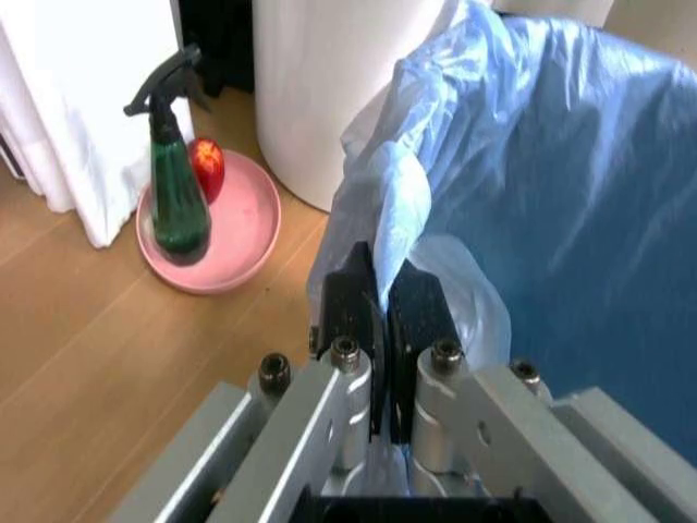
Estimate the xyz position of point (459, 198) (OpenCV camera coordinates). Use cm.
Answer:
(7.0, -3.1, 22.1)

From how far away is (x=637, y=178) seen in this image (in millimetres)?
189

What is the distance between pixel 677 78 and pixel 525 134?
6.3 centimetres

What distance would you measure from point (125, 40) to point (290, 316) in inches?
13.20

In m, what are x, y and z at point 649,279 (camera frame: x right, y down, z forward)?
(0.180, 0.007, 0.208)

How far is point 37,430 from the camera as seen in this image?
398mm

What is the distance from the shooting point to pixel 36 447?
15.39 inches

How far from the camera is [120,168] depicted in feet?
1.593

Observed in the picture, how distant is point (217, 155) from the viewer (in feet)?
1.763

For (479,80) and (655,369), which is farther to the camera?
(655,369)

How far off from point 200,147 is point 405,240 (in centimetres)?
49.7

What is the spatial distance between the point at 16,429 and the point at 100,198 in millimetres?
224

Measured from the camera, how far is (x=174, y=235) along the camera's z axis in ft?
1.603

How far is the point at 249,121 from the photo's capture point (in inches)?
27.09

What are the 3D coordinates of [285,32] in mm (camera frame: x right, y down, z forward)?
(-82, -232, 468)

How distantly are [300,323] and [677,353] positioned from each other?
0.419m

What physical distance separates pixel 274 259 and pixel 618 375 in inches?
17.82

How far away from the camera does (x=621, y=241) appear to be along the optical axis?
0.686 feet

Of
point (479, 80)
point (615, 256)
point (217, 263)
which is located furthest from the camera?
point (217, 263)

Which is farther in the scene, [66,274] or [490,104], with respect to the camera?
[66,274]

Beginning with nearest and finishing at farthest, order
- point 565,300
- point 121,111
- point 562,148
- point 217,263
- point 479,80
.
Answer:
1. point 479,80
2. point 562,148
3. point 565,300
4. point 121,111
5. point 217,263

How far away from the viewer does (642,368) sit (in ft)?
0.723

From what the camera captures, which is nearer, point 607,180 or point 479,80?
point 479,80
